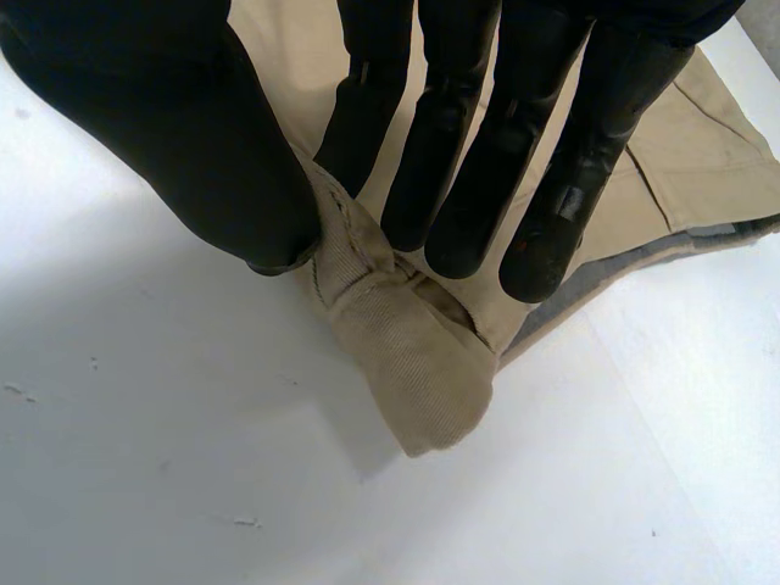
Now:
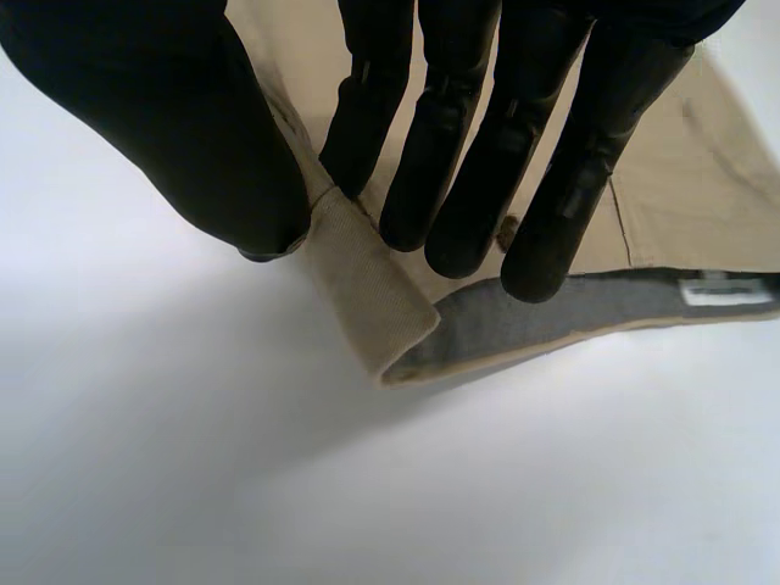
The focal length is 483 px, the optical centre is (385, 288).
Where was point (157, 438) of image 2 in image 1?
out of view
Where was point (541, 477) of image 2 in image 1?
[469, 498]
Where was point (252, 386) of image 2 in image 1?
[22, 433]
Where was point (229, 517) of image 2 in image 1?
out of view
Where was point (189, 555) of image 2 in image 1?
out of view
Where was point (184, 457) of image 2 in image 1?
out of view
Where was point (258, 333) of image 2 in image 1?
[32, 345]
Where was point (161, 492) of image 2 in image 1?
out of view
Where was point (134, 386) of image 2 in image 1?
out of view
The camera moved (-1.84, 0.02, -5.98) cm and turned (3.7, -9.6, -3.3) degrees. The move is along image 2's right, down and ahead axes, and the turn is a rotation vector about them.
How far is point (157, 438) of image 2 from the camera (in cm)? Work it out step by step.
Match in image 1: out of view, so can't triangulate
Estimated depth ≈ 17.4 cm
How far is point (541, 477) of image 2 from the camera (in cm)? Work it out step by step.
Match in image 1: (469, 498)
Lens distortion: small
With the camera's turn undone = (469, 498) rotated by (-3.7, 9.6, 3.3) degrees = (546, 554)
Shift in y = 554 - 477 = 77 px
Pixels from centre = 554 - 288 = 266 px
Depth = (focal length * move down - pixels from centre * move ahead) / shift = (483 * 0.02 - 266 * (-5.98)) / 77 = (9.66 - (-1590.68)) / 77 = 1600.34 / 77 = 20.8 cm
